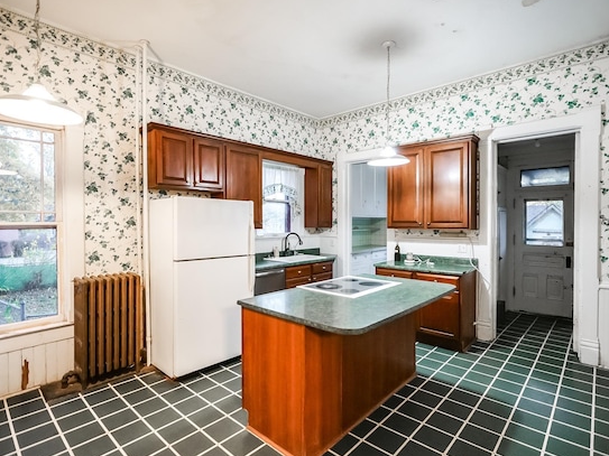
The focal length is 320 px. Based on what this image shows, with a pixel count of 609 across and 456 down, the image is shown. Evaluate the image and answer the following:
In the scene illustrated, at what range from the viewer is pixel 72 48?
2.83m

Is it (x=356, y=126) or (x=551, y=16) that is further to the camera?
(x=356, y=126)

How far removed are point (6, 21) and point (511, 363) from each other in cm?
528

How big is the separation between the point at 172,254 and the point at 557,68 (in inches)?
164

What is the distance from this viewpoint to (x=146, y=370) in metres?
3.09

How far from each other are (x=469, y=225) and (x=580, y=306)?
4.14 feet

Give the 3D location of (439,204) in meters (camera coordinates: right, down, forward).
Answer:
(1.60, -0.28, 3.85)

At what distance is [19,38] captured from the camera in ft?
8.45

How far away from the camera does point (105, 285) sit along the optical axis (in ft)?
9.31

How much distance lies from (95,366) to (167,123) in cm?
243

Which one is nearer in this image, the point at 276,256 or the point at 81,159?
the point at 81,159

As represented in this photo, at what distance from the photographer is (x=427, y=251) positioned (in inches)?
166

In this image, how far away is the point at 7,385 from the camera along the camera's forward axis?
2.57 metres

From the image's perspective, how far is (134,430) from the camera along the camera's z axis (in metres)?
2.18

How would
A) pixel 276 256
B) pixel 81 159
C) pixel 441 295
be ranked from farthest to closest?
pixel 276 256
pixel 81 159
pixel 441 295

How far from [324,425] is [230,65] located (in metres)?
3.38

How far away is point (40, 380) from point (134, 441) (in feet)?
4.27

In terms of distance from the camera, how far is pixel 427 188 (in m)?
3.91

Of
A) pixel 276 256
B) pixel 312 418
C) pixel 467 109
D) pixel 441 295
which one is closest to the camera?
pixel 312 418

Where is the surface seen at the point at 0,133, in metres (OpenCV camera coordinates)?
(-2.42, -0.75, 2.57)

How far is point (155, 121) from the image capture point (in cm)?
334

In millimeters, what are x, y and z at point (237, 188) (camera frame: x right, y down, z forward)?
(-792, -464, 3811)

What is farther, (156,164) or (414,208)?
(414,208)
